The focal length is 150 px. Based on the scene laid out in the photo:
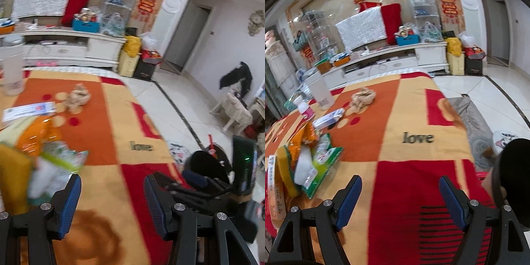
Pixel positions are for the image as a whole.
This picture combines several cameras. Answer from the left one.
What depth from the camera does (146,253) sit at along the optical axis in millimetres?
185

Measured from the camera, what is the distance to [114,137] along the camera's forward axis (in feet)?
1.122

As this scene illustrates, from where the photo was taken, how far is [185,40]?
3.374 metres

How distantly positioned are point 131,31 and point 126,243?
7.165 ft

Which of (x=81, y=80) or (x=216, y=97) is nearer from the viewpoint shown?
(x=81, y=80)

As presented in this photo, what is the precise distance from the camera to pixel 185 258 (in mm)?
42

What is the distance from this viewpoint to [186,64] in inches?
126.64

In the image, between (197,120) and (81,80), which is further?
(197,120)

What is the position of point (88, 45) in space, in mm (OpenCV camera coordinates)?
(-474, -1025, 1475)

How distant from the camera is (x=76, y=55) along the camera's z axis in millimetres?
1516

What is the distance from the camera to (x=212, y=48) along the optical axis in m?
2.459

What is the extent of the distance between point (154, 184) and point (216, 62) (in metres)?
3.251

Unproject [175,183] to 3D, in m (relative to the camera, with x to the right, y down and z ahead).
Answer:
(0.059, 0.065, 0.186)

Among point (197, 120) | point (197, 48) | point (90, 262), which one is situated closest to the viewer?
point (90, 262)

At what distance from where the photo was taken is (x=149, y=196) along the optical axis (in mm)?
98

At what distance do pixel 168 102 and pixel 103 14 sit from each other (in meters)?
1.331

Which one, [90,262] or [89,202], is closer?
[90,262]

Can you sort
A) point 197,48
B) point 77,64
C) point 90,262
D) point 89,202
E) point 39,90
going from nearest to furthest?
point 90,262 < point 89,202 < point 39,90 < point 77,64 < point 197,48

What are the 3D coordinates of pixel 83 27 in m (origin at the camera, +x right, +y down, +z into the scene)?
(-0.492, -1.177, 1.304)

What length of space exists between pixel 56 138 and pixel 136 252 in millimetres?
225

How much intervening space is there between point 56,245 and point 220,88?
2.514 m

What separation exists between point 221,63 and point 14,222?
3.262m

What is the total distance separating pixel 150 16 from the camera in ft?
5.355
